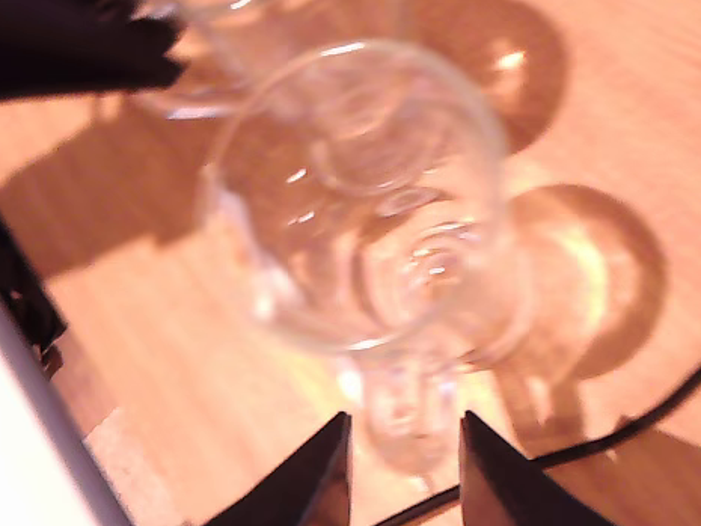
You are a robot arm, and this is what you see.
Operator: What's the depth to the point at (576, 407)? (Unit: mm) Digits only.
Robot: 215
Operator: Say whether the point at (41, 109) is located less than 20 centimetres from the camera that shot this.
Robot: No
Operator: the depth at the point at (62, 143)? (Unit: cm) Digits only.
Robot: 31.1
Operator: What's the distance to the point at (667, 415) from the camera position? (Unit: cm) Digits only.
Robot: 20.5
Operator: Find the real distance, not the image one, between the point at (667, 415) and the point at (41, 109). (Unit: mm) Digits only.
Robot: 286
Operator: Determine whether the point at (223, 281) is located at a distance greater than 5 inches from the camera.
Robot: Yes
